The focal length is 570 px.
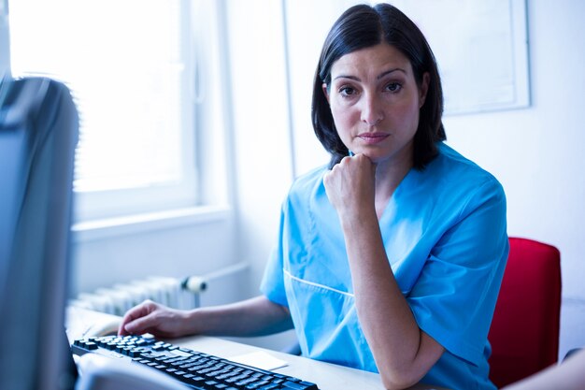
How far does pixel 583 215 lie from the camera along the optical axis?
1.67 m

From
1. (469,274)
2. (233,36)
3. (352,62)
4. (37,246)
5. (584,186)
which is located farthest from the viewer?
(233,36)

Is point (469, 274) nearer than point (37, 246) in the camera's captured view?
No

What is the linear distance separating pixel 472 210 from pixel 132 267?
133 cm

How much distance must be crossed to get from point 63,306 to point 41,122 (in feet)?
0.40

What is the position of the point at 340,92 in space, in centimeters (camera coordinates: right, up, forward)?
(10, 21, 117)

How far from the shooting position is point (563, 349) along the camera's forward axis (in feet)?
5.65

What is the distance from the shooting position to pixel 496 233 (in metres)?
1.00

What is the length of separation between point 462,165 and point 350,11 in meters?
0.39

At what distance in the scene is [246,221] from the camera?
2.47 m

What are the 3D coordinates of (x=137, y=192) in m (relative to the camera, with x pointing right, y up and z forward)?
(-0.59, 0.01, 2.18)

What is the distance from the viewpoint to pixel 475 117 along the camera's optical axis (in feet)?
6.07

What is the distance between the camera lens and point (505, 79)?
1767 millimetres

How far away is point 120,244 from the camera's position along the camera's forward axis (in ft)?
6.36

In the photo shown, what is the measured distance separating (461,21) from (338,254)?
1040 millimetres

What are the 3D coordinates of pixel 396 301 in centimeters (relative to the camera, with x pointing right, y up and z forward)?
(17, -18, 94)

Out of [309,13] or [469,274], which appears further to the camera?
[309,13]

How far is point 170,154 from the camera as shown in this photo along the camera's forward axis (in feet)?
7.84

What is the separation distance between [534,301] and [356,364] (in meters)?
0.42

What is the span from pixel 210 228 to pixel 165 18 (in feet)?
2.90

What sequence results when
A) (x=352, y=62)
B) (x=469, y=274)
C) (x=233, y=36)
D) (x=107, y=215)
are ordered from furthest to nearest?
(x=233, y=36) > (x=107, y=215) > (x=352, y=62) > (x=469, y=274)

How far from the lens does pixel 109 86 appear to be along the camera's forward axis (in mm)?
2082

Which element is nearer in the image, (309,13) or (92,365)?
(92,365)
